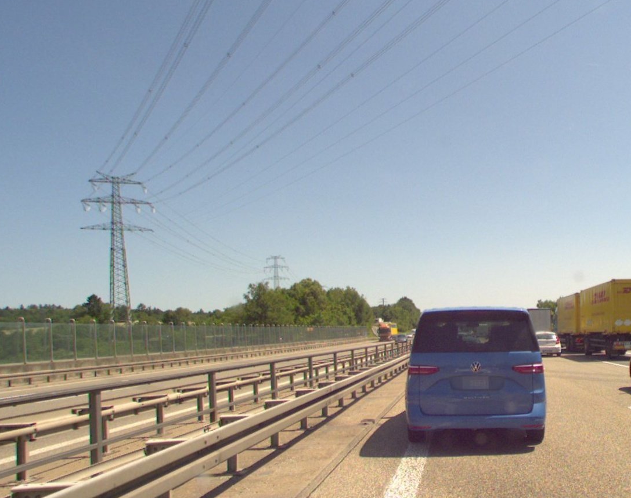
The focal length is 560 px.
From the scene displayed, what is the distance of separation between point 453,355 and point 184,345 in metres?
47.8

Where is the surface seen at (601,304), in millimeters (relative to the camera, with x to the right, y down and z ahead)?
(15120, 2678, 27182)

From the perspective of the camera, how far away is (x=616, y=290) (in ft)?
83.0

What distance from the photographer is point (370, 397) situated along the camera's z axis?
12447 mm

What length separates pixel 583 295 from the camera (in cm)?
3165

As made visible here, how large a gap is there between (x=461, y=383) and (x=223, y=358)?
179 feet

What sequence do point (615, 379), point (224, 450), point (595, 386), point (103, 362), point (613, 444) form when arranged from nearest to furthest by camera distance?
1. point (224, 450)
2. point (613, 444)
3. point (595, 386)
4. point (615, 379)
5. point (103, 362)

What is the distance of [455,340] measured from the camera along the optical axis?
7.13m

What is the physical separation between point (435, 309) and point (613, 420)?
395cm

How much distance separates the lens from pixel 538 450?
251 inches

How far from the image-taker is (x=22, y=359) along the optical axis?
35267mm

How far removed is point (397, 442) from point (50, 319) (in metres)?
34.2

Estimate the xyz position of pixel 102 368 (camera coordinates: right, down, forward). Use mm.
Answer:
(-12732, 7662, 39272)

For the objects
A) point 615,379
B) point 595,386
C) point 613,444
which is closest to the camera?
point 613,444

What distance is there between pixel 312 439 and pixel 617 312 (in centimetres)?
2293

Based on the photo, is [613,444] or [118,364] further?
[118,364]

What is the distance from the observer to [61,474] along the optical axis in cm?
677

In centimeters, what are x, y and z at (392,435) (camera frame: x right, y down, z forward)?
(113, 271, 803)

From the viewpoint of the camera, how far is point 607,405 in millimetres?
9891

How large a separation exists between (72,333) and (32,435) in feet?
113

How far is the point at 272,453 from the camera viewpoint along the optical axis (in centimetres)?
694

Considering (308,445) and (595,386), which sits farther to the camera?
(595,386)

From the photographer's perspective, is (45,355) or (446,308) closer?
(446,308)
